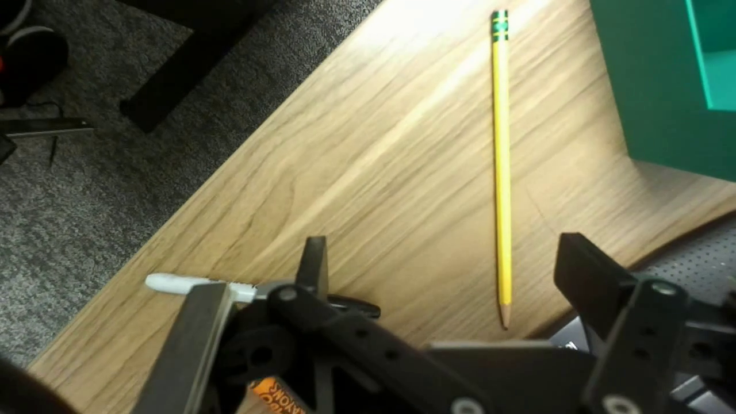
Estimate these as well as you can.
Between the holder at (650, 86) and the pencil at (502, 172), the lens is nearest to the holder.
